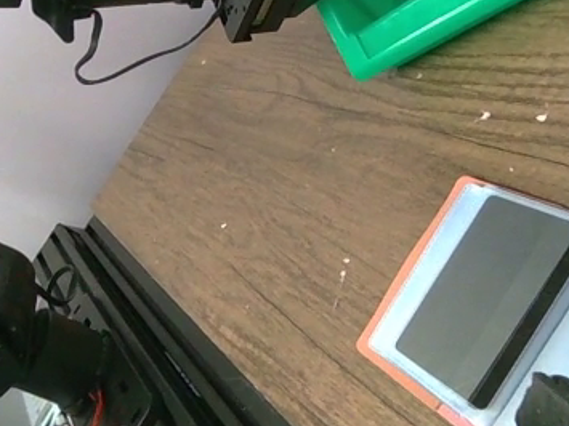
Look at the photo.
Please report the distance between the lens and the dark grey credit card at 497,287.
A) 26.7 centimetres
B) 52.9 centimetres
A
